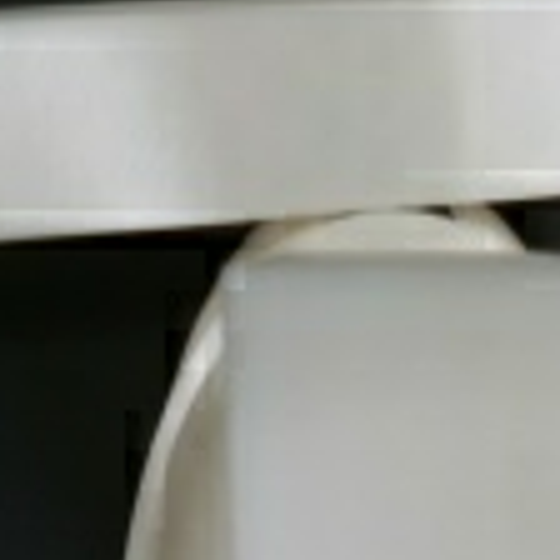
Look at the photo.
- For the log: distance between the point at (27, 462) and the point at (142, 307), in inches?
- 1.2 in
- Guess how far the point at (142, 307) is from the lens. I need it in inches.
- 6.7 in
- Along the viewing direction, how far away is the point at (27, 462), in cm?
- 17.7 cm
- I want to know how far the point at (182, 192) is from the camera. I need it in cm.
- 13.8 cm
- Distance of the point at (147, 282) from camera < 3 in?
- no
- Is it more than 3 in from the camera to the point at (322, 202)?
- yes
